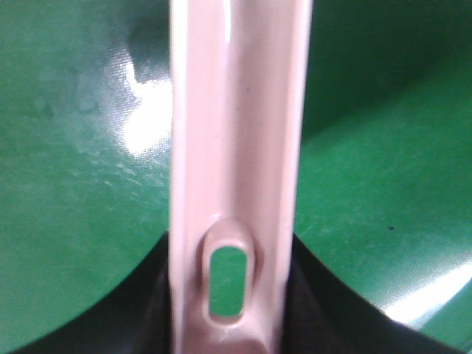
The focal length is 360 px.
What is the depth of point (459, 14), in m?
0.14
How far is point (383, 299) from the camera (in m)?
0.22
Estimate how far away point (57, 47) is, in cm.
15.9
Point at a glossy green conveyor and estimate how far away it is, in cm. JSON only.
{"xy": [384, 206], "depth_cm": 18.7}
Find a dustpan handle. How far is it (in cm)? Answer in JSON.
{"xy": [238, 55], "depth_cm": 11.2}
